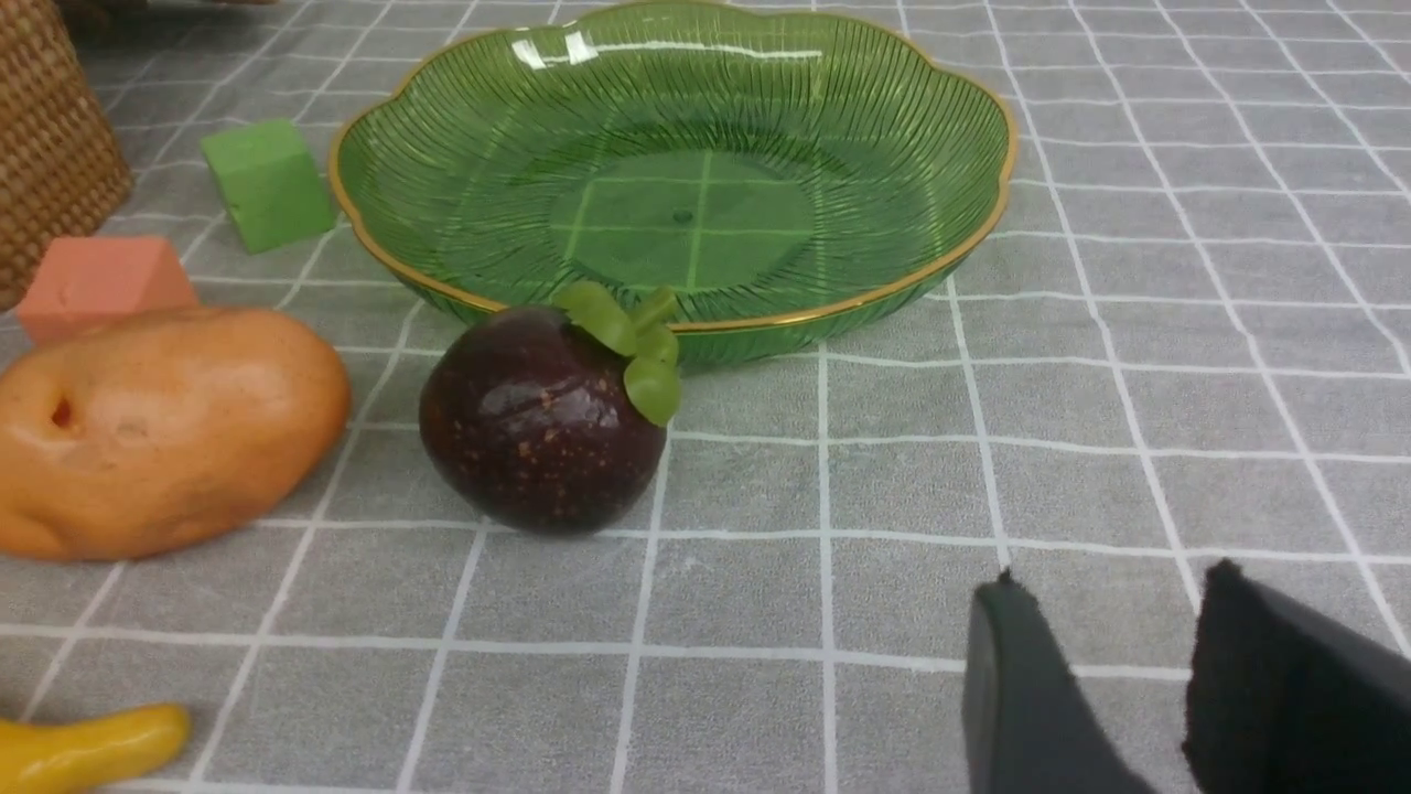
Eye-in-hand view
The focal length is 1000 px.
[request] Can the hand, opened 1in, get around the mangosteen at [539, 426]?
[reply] No.
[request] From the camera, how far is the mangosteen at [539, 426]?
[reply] 24.7cm.
